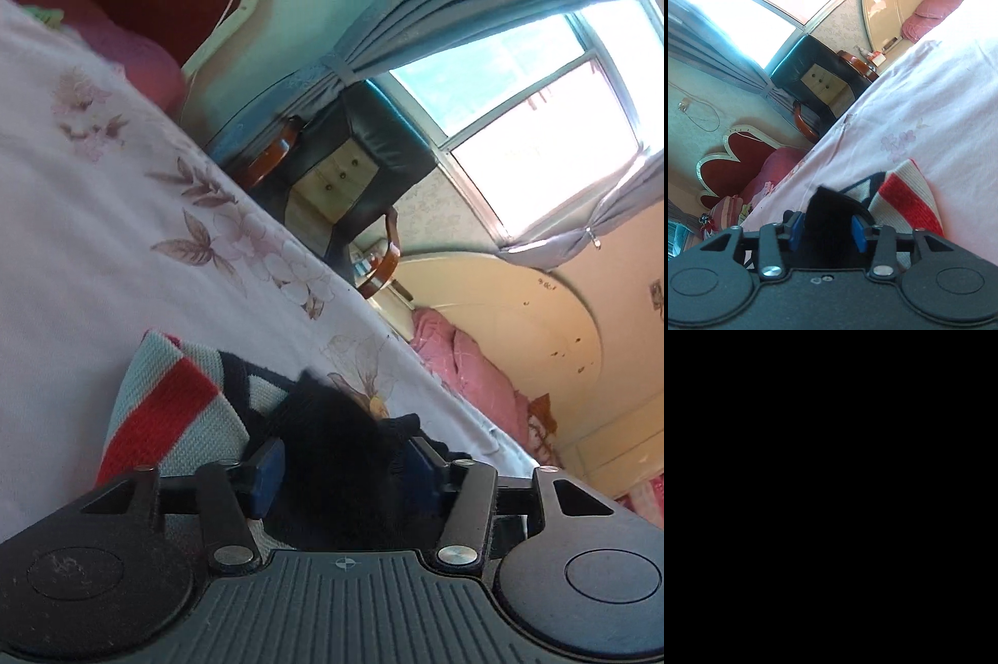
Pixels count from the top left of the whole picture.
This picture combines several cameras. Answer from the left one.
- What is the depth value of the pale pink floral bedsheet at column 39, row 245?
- That's 0.128 m.
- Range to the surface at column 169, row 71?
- Roughly 1.020 m.
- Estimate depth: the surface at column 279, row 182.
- About 1.272 m from the camera.
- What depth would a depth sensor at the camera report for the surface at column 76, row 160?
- The depth is 0.164 m.
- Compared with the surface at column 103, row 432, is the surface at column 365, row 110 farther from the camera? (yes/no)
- Yes.
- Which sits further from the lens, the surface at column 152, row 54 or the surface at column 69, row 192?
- The surface at column 152, row 54 sits farther back.
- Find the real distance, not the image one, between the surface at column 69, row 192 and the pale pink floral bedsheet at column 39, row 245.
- My estimate is 0.042 m.
